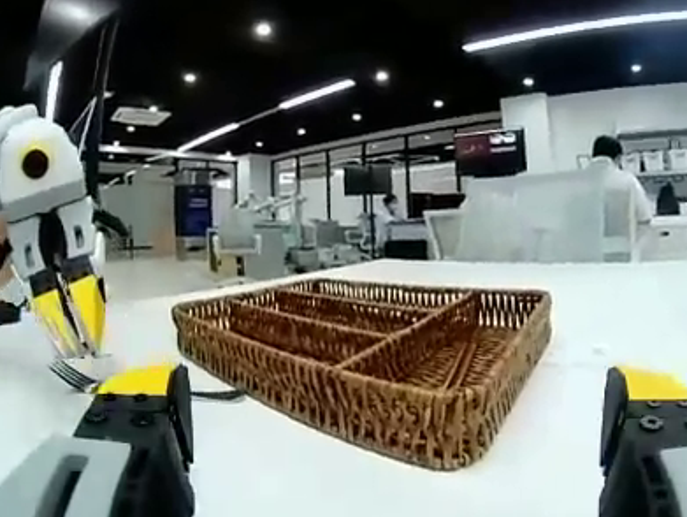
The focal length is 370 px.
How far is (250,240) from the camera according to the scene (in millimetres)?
4632

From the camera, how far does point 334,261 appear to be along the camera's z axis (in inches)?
214.08

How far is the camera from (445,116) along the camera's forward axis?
500.5cm

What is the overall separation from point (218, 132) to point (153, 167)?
1319 millimetres

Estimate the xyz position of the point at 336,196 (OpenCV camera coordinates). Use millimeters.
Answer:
(-109, -938, 5547)

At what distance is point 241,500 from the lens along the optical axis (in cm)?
17.6

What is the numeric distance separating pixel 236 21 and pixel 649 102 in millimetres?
4903

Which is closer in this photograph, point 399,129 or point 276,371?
point 276,371

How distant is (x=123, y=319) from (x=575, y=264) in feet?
3.433

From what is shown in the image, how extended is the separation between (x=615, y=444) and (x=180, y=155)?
6171 millimetres

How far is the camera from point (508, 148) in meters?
2.849

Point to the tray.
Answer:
(373, 342)

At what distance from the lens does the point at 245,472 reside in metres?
0.204

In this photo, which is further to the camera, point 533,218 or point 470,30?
point 470,30

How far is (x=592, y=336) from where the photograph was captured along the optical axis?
363 millimetres

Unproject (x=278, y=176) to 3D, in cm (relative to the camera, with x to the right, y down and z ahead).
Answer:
(-102.0, -123.8, 558.5)

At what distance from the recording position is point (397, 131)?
209.11 inches

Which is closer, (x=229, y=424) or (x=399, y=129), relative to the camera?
(x=229, y=424)
